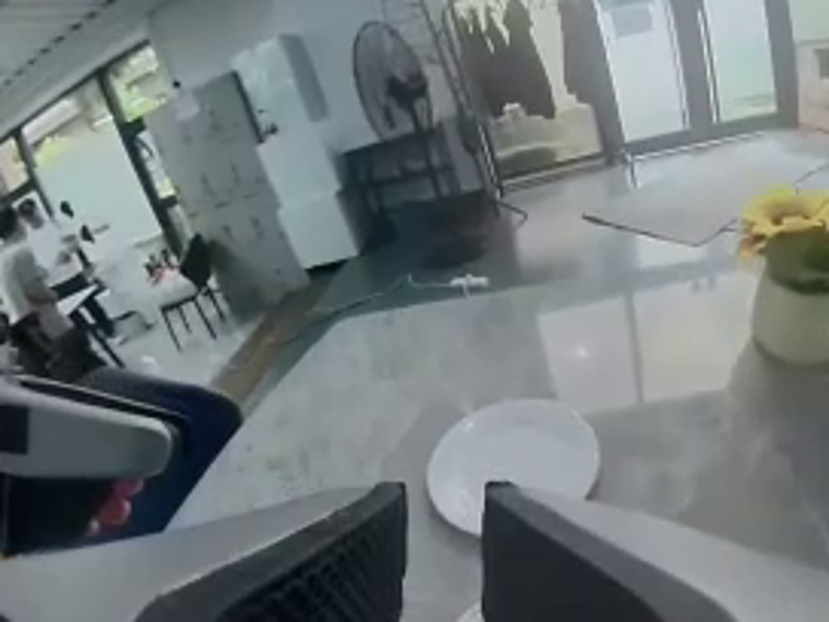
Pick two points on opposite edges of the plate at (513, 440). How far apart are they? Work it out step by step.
Physical span ≈ 15.9 cm
Edge pixels: (427, 488), (592, 432)
Span in the image = √((592 − 427)² + (488 − 432)²) = 174 px
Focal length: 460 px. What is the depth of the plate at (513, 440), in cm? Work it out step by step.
Depth = focal length × physical span / span in the image = 460 × 15.9 / 174 = 42.0 cm
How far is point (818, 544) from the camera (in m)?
0.23
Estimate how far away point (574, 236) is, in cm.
256.9
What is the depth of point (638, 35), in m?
3.18
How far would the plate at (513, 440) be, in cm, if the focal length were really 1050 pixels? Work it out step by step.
Depth = focal length × physical span / span in the image = 1050 × 15.9 / 174 = 95.9 cm
